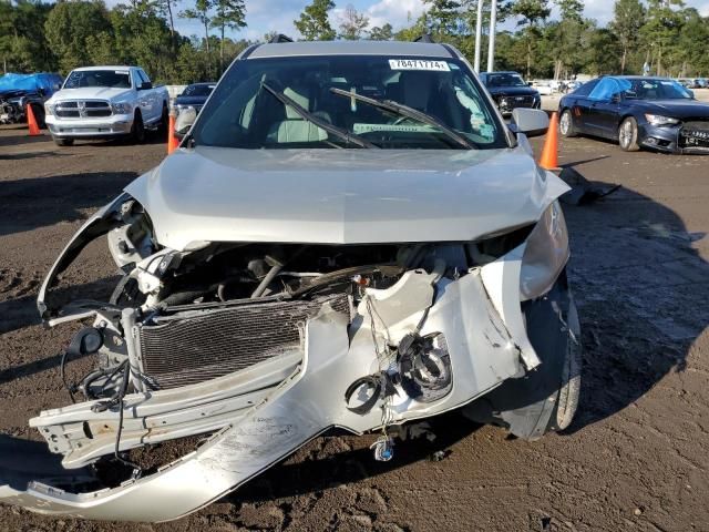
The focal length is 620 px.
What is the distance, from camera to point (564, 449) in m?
3.02

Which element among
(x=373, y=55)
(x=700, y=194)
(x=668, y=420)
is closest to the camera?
(x=668, y=420)

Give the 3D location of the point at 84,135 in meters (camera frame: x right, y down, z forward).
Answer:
(-6.18, -2.98, 14.22)

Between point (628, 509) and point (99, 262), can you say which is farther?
point (99, 262)

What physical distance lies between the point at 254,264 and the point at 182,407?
0.69 metres

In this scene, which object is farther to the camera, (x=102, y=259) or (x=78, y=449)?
(x=102, y=259)

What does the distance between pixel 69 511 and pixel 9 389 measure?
1.76 m

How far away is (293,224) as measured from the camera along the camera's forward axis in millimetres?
2145

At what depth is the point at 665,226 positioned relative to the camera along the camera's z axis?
6.96m

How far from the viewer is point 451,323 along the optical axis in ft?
7.16

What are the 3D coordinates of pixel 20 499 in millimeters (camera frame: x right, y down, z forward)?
(-1164, 812, 2164)

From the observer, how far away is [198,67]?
4403cm

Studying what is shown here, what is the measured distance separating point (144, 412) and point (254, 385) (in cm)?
40

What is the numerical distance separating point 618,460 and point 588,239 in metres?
3.87

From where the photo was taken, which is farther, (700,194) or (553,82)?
(553,82)

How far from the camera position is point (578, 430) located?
3.16 meters

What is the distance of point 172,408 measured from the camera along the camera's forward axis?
7.14 ft

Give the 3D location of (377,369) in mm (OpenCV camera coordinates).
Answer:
(79, 363, 2174)

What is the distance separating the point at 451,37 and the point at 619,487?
39.7 metres

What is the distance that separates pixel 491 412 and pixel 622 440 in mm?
862

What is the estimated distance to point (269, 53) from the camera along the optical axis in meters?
4.17

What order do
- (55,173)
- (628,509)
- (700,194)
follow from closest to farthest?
(628,509) < (700,194) < (55,173)

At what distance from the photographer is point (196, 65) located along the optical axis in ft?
144
